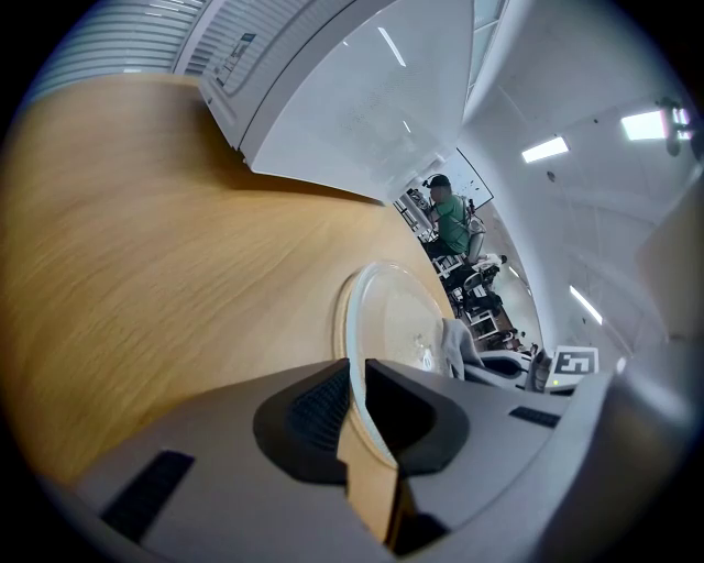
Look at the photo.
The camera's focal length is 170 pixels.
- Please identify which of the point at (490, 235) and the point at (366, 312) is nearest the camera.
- Between the point at (490, 235) and the point at (366, 312), the lens is nearest to the point at (366, 312).
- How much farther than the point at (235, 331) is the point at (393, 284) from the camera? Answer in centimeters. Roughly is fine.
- The distance from the camera to the point at (393, 284) exceeds that to the point at (235, 331) by 14 cm.
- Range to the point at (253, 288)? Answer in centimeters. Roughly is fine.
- The point at (253, 288) lies at roughly 10 cm from the camera.
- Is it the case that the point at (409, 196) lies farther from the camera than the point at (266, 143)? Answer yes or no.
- yes
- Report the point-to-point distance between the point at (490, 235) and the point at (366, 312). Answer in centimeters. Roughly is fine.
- As the crow flies, the point at (490, 235) to the point at (366, 312) is 470 cm.
